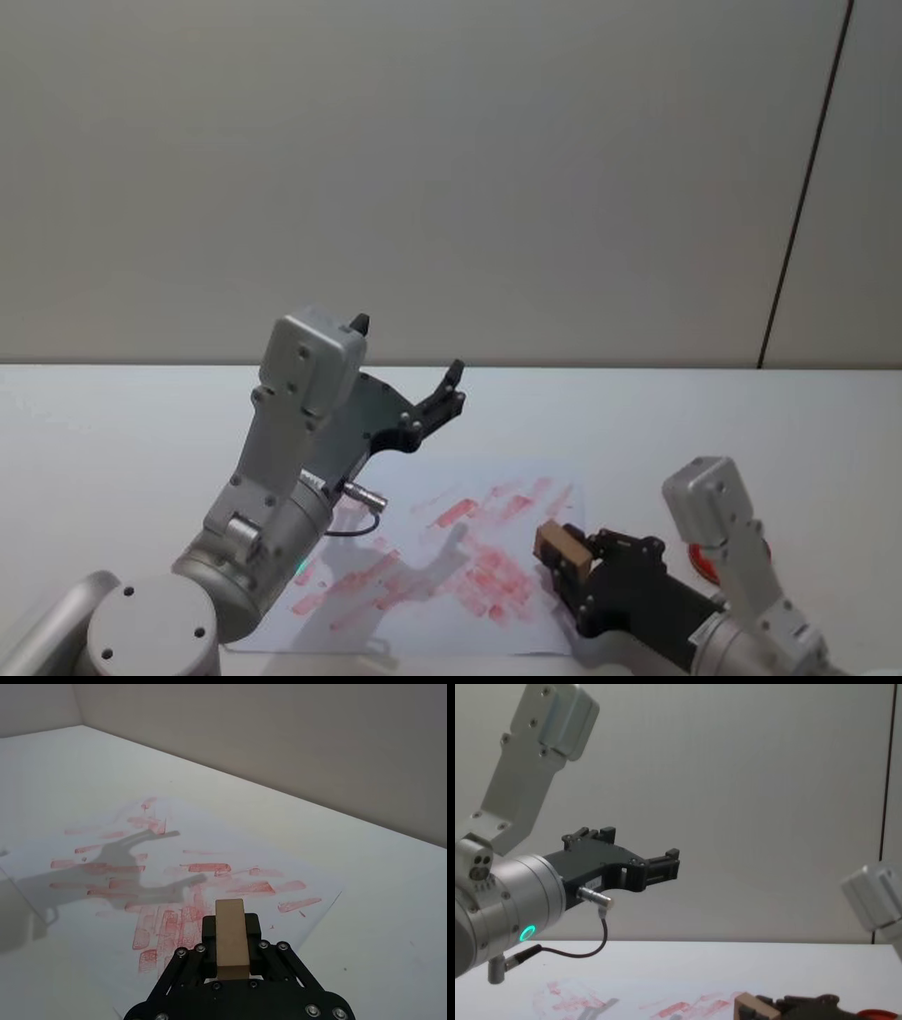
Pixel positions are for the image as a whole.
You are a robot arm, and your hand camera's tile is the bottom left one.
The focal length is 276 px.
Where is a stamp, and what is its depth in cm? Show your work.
Pixel: (231, 954)
Edges: (215, 939), (246, 939)
Size in the image = 246 - 215 = 31 px
Real size ≈ 1.7 cm
Depth = focal length · real size / size in the image = 276 · 1.7 / 31 = 15.1 cm
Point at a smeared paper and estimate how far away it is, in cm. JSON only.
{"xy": [231, 844], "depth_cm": 31.9}
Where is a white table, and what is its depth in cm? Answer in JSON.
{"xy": [391, 894], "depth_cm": 26.4}
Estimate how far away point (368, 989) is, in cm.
19.2
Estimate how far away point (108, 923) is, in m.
0.227
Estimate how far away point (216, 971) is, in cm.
14.0
